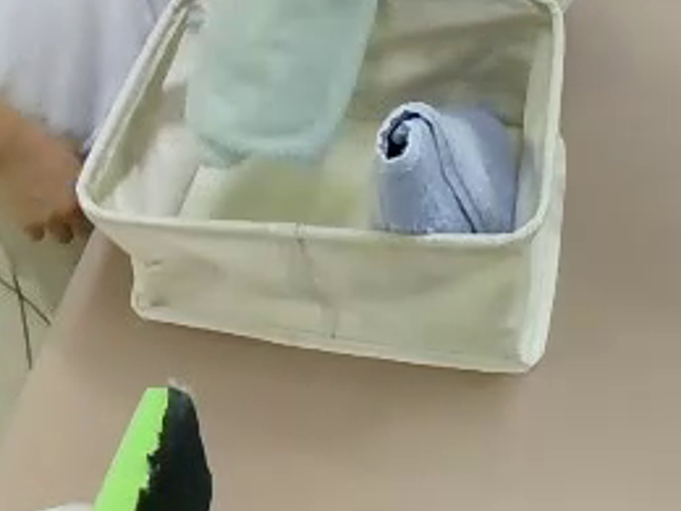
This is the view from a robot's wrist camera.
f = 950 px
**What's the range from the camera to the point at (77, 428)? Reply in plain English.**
599 millimetres, roughly.

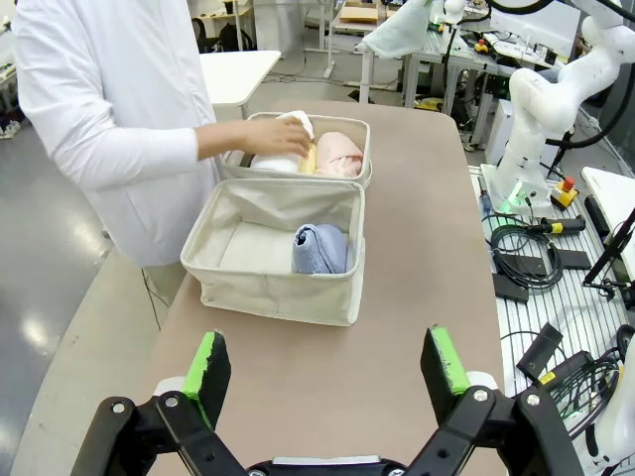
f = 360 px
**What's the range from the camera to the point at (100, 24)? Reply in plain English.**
420 millimetres, roughly.

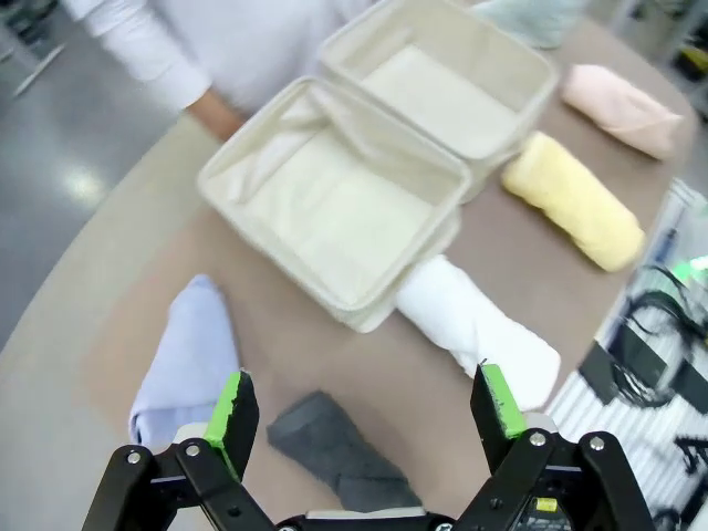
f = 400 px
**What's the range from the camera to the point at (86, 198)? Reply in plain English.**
1668 millimetres, roughly.

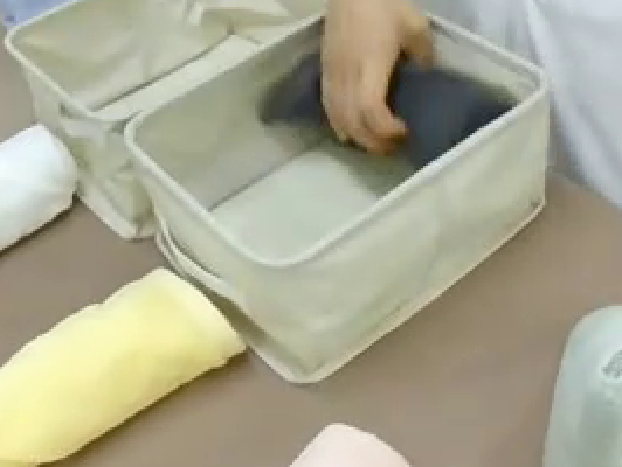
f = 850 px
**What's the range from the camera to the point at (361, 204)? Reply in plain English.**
746 millimetres, roughly.

